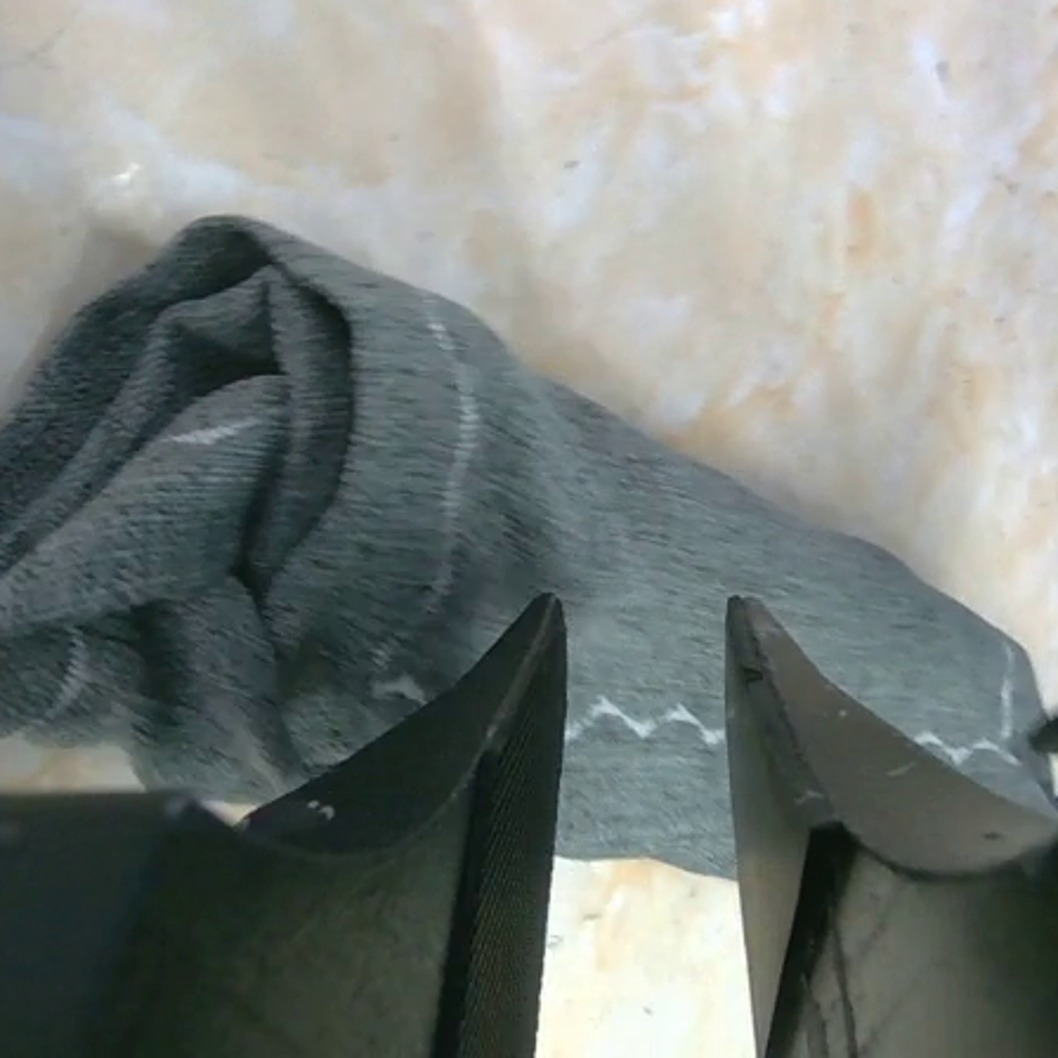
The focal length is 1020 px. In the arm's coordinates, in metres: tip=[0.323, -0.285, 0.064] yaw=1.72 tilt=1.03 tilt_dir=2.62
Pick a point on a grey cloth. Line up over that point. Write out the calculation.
Grey cloth: at (279, 492)
Where the gripper would land: (452, 575)
Offset right in the picture ≈ -0.052 m
Offset up in the picture ≈ 0.024 m
Picture right, in the arm's axes = (cos(yaw), sin(yaw)) = (cos(1.72), sin(1.72)) = (-0.149, 0.989)
Picture up, in the arm's axes = (-sin(yaw), cos(yaw)) = (-0.989, -0.149)
Move = offset right × picture right + offset up × picture up = -0.052 × (-0.149, 0.989) + 0.024 × (-0.989, -0.149) = (-0.016, -0.055) m
New position = tip + move = (0.323, -0.285) + (-0.016, -0.055) = (0.307, -0.340) m
Length of the move = √((-0.016)² + (-0.055)²) = 0.057 m
Lined up to begin with (within 0.02 m)? 0.057 ≥ 0.02, so no
